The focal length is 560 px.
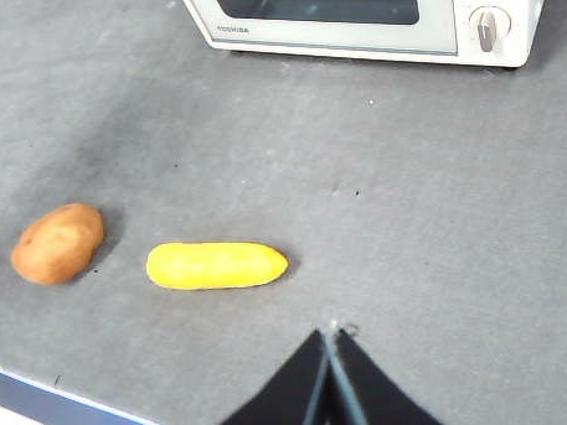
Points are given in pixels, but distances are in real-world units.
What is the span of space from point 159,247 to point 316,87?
25.0 centimetres

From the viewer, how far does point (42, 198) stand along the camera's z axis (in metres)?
0.673

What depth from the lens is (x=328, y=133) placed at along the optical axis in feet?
1.939

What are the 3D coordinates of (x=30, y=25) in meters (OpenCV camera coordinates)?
(-0.370, -0.275, 0.874)

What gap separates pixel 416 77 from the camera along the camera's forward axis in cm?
59.2

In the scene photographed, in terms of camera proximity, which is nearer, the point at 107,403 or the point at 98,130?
the point at 107,403

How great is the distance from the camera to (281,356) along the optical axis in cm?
47.9

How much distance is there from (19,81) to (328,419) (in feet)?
2.668

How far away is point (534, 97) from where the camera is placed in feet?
1.742

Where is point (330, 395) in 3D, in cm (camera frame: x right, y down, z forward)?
(1.0, 3.7, 11.2)

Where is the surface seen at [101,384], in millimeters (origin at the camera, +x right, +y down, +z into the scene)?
(-165, 157, 521)

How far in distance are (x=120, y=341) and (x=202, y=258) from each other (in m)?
0.116

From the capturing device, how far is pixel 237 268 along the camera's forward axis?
0.499 m

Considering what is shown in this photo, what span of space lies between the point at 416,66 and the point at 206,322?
1.135 feet

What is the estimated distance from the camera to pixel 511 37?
1.631 ft

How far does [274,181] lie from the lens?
1.902ft

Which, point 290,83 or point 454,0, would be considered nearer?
point 454,0

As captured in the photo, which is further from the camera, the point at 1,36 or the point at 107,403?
the point at 1,36

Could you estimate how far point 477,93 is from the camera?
0.555 m

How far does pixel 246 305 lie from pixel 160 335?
0.280 ft

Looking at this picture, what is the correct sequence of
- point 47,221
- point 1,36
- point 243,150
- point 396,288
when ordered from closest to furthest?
point 396,288, point 47,221, point 243,150, point 1,36

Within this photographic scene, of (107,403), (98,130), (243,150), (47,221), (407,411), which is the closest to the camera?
(407,411)

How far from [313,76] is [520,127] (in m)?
0.238
